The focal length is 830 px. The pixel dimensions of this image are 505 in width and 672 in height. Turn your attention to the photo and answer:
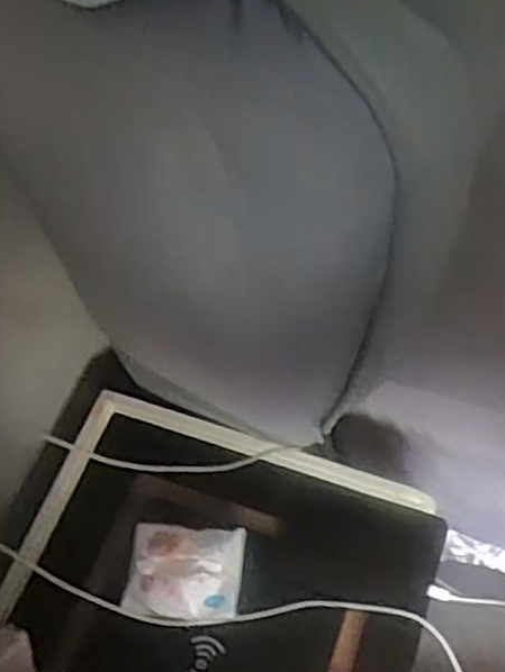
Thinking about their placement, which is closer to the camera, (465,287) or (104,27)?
(104,27)

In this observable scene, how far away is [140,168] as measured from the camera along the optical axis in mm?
504

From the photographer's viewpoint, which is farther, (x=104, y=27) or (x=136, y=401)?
(x=136, y=401)

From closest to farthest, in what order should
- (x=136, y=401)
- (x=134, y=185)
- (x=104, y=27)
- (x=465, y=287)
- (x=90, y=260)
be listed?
(x=104, y=27) → (x=134, y=185) → (x=90, y=260) → (x=136, y=401) → (x=465, y=287)

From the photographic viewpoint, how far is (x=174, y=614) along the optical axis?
2.562ft

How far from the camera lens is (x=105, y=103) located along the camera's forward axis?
0.476 m

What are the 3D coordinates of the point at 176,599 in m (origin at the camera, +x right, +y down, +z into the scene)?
(-0.070, 0.246, 0.781)

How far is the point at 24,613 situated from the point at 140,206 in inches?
16.91

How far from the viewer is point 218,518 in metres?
0.859

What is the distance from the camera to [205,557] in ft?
2.584

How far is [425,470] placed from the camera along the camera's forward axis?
98.7cm

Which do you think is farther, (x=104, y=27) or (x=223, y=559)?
(x=223, y=559)

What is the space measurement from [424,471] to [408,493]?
0.520ft

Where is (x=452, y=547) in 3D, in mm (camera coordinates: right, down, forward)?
(285, 301, 1154)

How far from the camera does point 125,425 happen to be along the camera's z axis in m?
0.905

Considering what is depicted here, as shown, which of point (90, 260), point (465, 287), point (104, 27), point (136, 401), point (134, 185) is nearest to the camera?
point (104, 27)

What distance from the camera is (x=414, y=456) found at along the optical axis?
0.970m

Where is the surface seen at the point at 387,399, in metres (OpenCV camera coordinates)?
(0.155, 0.073, 0.933)

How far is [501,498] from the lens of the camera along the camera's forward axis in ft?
3.216

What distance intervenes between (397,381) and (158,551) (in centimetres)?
32.0

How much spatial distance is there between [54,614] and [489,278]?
0.667 meters

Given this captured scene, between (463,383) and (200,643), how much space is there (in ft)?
1.291

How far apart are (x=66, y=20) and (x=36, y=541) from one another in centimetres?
50.5
